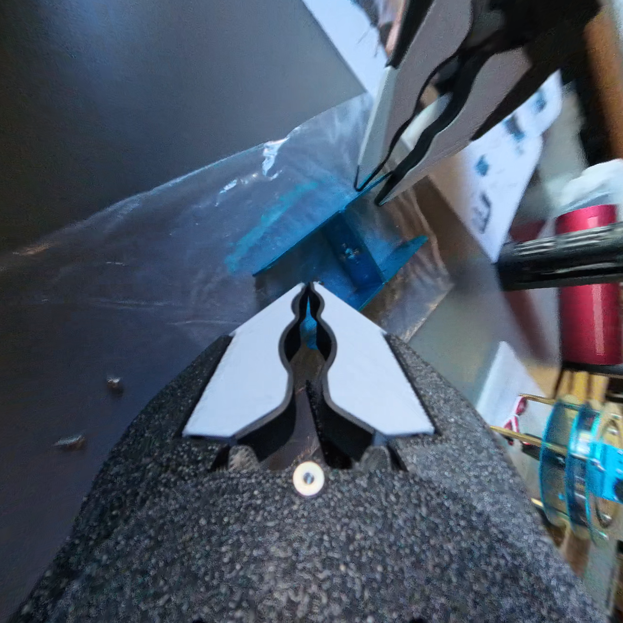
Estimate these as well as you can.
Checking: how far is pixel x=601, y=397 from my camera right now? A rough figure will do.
The depth is 18 in.
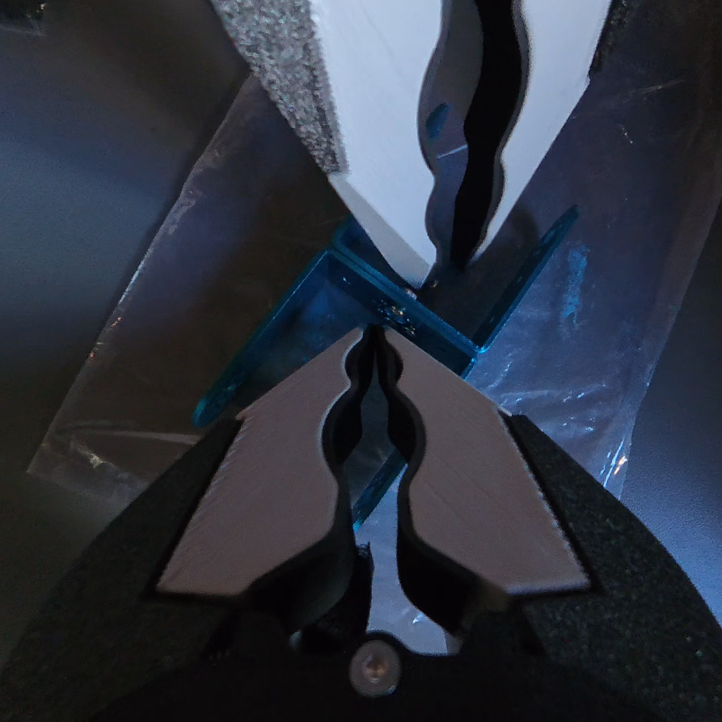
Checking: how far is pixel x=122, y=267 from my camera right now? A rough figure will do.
The depth is 6 in.
